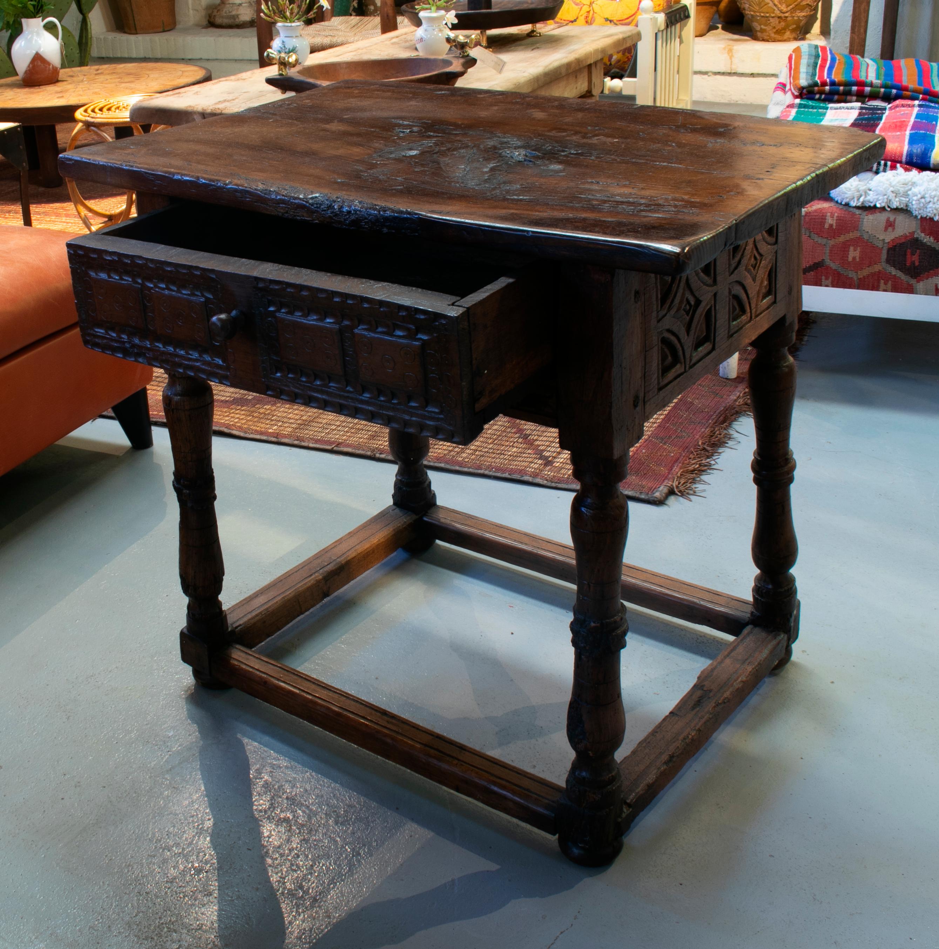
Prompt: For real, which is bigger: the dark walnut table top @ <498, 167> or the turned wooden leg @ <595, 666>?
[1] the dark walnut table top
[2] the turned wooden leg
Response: [1]

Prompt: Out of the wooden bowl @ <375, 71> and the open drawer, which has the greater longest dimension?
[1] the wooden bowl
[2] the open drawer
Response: [2]

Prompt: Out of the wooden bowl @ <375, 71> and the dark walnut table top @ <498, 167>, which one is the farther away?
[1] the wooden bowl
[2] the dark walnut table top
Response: [1]

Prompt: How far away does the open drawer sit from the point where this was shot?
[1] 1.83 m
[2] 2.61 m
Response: [1]

